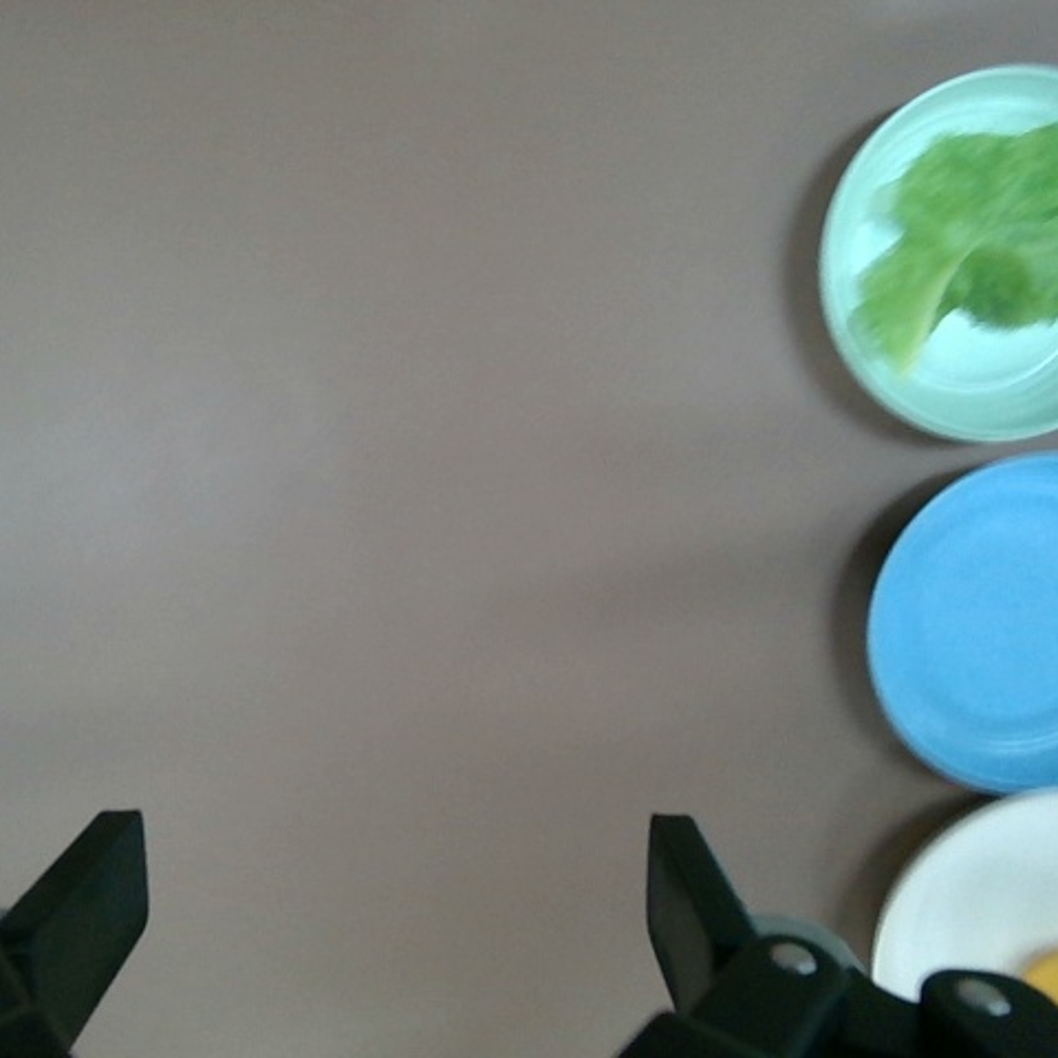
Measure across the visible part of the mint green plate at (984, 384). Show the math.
Actual size ≈ 19.7 cm
Opposite edges: (984, 69), (984, 439)
Size in pixels = 439 - 69 = 370 px
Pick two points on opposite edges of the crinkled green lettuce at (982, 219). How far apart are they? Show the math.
Actual size ≈ 11.2 cm
Opposite edges: (957, 135), (1015, 327)
Size in pixels = sqrt((1015 - 957)^2 + (327 - 135)^2) = 201 px
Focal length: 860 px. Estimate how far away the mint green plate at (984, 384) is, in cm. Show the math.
Distance from the camera = focal length * actual size / size in pixels = 860 * 19.7 / 370 = 45.8 cm
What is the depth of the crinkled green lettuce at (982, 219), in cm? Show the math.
Distance from the camera = focal length * actual size / size in pixels = 860 * 11.2 / 201 = 47.9 cm
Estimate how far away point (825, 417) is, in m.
0.501
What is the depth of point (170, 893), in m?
0.537
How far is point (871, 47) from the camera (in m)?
0.476
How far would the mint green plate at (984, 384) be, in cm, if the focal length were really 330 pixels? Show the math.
Distance from the camera = focal length * actual size / size in pixels = 330 * 19.7 / 370 = 17.6 cm
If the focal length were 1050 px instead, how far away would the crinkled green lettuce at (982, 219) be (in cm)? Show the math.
Distance from the camera = focal length * actual size / size in pixels = 1050 * 11.2 / 201 = 58.5 cm
